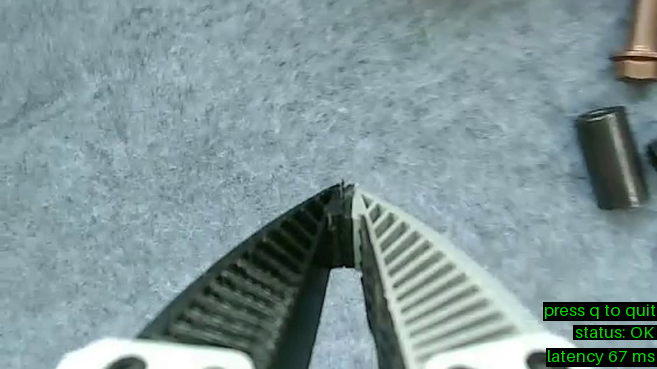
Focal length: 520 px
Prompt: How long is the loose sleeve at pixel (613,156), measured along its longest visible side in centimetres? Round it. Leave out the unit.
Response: 3

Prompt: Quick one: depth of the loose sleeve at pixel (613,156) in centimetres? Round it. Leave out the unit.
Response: 18

